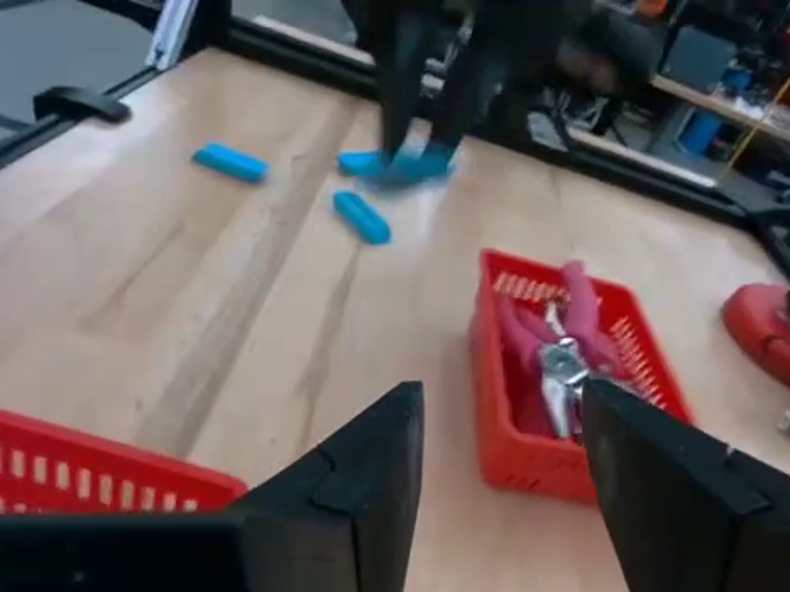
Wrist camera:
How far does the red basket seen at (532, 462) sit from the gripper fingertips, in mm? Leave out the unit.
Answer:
155
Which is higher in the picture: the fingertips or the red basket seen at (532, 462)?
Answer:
the fingertips
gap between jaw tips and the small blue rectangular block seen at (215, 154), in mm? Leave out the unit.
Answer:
391
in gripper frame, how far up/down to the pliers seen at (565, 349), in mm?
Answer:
down: 65
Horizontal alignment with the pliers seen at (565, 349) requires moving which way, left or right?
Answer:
right
